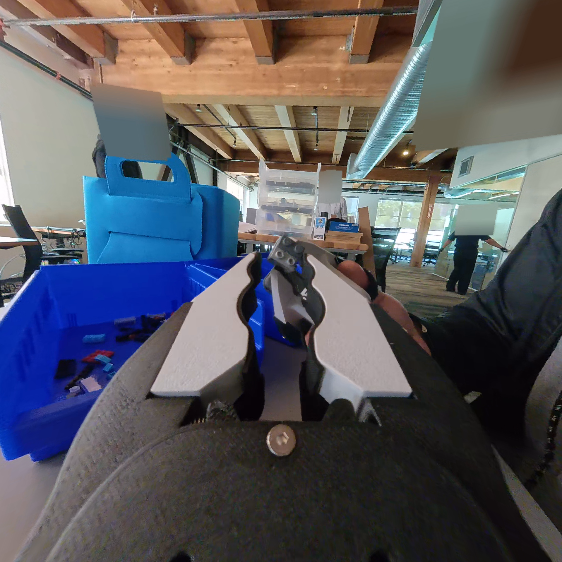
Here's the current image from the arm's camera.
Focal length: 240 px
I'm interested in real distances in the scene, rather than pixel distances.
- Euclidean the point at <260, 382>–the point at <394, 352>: 0.24 metres
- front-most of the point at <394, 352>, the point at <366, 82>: The point at <394, 352>
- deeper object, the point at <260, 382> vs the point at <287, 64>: The point at <287, 64>
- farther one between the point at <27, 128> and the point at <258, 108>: The point at <258, 108>
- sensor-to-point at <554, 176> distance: 3.29 metres
